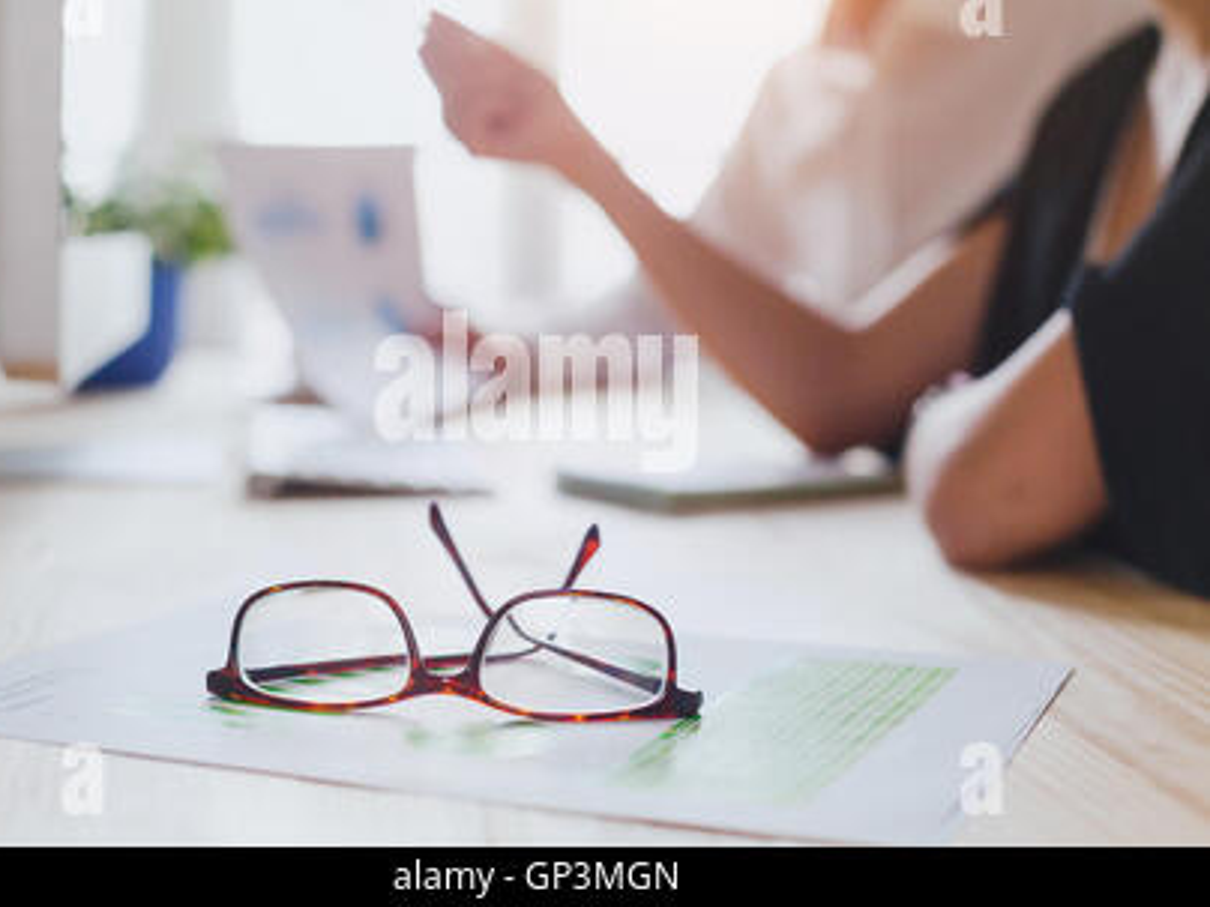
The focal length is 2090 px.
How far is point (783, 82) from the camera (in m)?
2.407
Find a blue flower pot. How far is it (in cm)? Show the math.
Pixel: (154, 339)
Edges: (115, 390), (181, 267)
Size in pixels = sqrt((181 - 115)**2 + (390 - 267)**2) = 140 px
Real size ~ 13.1 cm
Depth = focal length * real size / size in pixels = 2090 * 13.1 / 140 = 195.6 cm
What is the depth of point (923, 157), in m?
2.201
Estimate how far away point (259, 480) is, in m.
1.312
